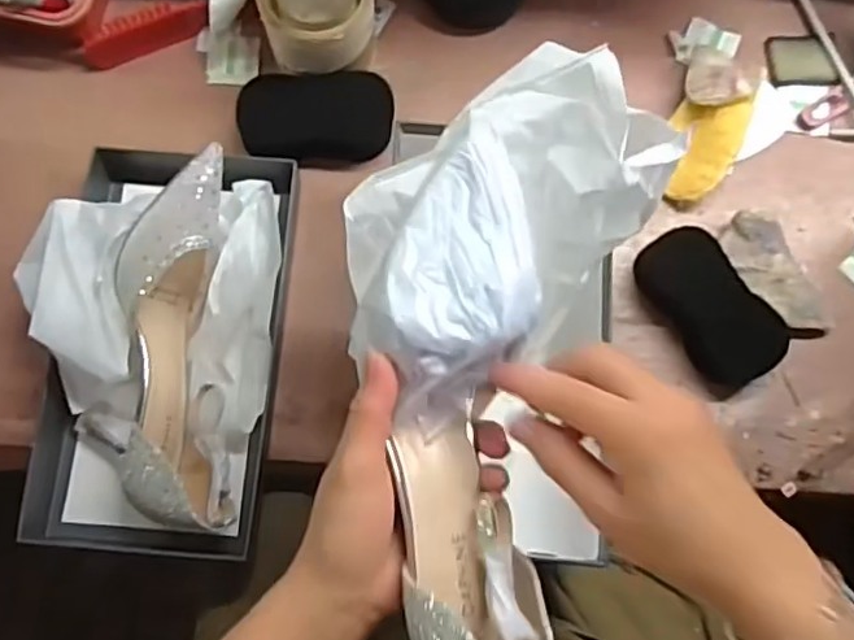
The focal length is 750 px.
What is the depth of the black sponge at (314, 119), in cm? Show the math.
Edges: (235, 123), (394, 118)
True size ≈ 13.1 cm
Size in the image = √((394 - 235)² + (123 - 118)²) = 159 px
Distance from the camera = focal length × true size / size in the image = 750 × 13.1 / 159 = 61.8 cm
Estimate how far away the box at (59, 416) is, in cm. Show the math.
Edges: (189, 154), (124, 553)
True size ≈ 29.7 cm
Size in the image = √((189 - 124)² + (553 - 154)²) = 404 px
Distance from the camera = focal length × true size / size in the image = 750 × 29.7 / 404 = 55.1 cm
